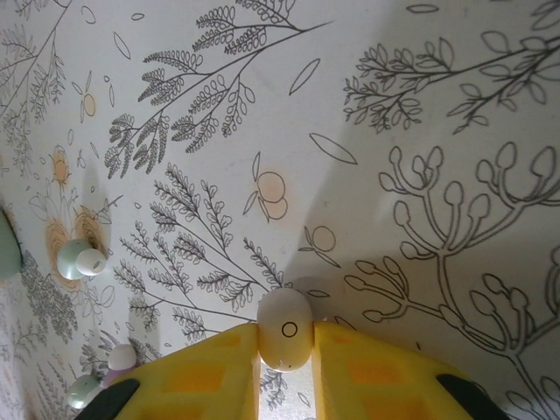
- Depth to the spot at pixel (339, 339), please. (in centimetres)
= 8.0
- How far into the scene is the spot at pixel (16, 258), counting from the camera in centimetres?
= 23.3
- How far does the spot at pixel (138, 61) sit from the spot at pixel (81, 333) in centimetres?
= 16.5
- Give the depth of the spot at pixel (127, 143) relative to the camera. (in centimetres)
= 13.2
